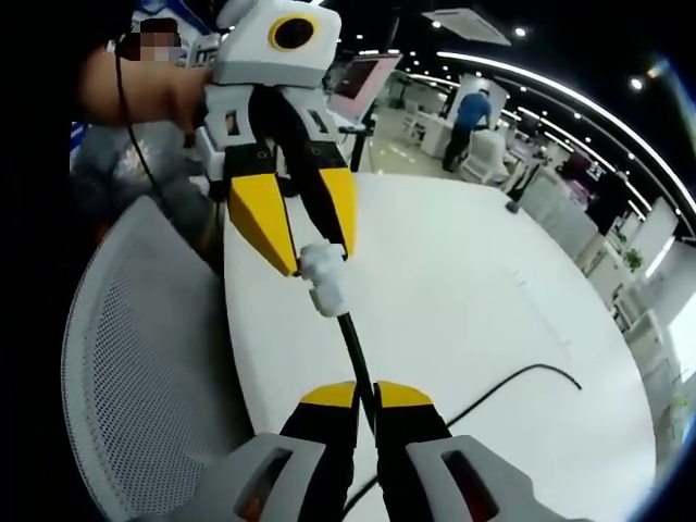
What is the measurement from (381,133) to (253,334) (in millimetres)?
4852

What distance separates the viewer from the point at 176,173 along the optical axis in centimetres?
44.6

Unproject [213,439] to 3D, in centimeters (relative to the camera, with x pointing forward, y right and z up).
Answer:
(15.5, -15.2, -17.9)

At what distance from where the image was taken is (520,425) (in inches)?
8.74

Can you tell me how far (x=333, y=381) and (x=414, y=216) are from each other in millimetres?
426

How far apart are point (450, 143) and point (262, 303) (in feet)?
11.739

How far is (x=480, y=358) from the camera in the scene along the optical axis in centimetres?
30.1

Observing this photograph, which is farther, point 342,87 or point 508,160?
point 508,160

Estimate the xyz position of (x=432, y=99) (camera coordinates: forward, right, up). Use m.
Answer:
(4.259, 1.801, 4.149)

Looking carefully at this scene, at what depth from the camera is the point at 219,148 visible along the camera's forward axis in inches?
3.41

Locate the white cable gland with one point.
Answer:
(323, 278)

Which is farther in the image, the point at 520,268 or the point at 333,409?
the point at 520,268

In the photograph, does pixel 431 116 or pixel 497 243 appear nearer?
pixel 497 243

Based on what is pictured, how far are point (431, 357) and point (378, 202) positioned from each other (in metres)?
0.384

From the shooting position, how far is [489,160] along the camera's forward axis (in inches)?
78.20

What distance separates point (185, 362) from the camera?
7.35 inches

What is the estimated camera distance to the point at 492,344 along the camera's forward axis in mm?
323

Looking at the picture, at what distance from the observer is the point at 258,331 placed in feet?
0.868
